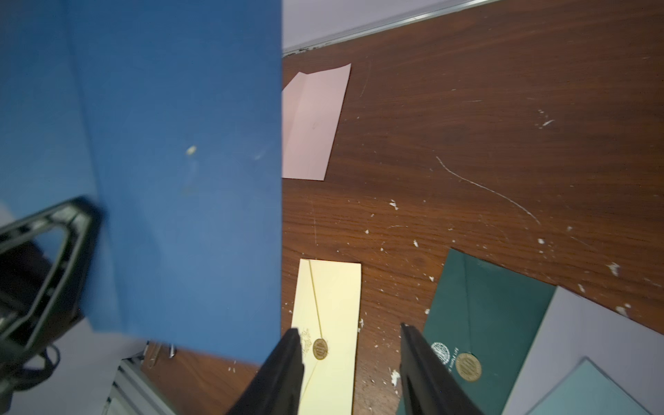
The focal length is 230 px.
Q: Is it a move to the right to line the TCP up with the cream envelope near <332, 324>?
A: No
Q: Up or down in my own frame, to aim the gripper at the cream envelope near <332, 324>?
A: Down.
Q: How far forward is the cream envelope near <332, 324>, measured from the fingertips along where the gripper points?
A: 0.167 meters forward.
